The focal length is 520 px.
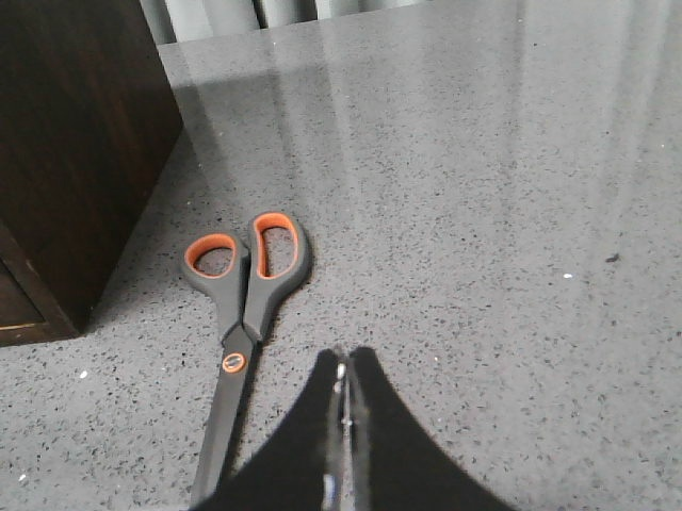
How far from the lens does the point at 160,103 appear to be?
432mm

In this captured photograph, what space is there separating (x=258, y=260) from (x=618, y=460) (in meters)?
0.20

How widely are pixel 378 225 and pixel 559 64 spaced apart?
27.2 centimetres

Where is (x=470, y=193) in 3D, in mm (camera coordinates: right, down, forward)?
(82, -34, 343)

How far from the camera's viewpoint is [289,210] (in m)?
0.36

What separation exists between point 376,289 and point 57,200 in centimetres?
17.6

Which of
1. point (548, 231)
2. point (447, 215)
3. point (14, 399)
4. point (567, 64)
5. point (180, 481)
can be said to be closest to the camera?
point (180, 481)

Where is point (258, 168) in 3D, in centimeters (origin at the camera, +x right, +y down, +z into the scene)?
(-6.8, -5.9, 40.7)

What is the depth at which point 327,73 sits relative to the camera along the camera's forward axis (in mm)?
539

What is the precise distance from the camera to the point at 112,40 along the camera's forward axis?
0.36 meters

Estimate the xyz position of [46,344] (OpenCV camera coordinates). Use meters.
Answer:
(-0.164, 0.055, 0.288)

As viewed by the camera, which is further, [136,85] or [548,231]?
[136,85]

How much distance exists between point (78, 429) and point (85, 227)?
0.12 metres

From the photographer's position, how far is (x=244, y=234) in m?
0.34

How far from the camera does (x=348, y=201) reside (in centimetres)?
35.6

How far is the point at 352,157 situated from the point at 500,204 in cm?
12.4

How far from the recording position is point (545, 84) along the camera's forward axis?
1.473 ft

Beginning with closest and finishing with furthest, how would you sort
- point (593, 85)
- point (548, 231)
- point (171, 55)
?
1. point (548, 231)
2. point (593, 85)
3. point (171, 55)

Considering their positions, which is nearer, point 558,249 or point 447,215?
point 558,249

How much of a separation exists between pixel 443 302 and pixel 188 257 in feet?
0.51

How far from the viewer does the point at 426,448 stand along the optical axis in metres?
0.07

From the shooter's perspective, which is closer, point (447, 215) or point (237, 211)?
point (447, 215)

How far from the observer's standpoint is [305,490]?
65 mm
